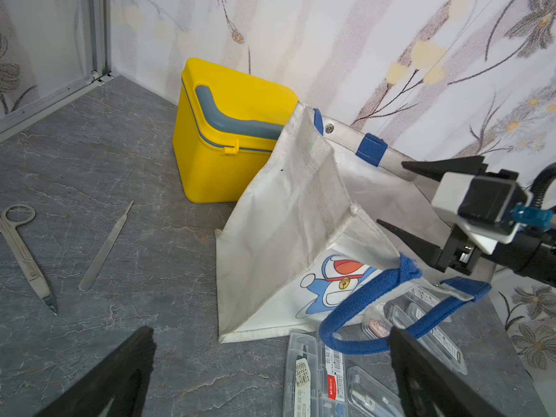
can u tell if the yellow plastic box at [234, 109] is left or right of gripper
The yellow plastic box at [234, 109]? left.

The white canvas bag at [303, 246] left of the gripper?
Nope

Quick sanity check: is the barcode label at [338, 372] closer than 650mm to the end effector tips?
Yep

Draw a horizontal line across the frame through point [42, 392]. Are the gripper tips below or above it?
In the frame, the gripper tips are above point [42, 392].

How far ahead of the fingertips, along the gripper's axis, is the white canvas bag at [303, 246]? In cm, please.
About 9.4cm.

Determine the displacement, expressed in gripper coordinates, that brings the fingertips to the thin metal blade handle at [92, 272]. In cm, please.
The gripper should go 20.0cm left, 9.2cm down and 13.9cm forward.

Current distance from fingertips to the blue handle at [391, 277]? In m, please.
0.124m in a straight line.

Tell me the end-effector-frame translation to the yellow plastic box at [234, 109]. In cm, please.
Measured from the fingertips in the gripper's frame, the yellow plastic box at [234, 109] lies 4.8cm left, 5.6cm up and 26.6cm forward.

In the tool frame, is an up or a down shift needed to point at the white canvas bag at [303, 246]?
For pointing at the white canvas bag at [303, 246], the required vertical shift in gripper coordinates is down.

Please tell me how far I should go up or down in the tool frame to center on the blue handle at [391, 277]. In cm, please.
In the end effector's frame, the vertical correction needed to align with the blue handle at [391, 277] is 3.8cm down.

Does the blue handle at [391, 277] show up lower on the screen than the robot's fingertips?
Nope.

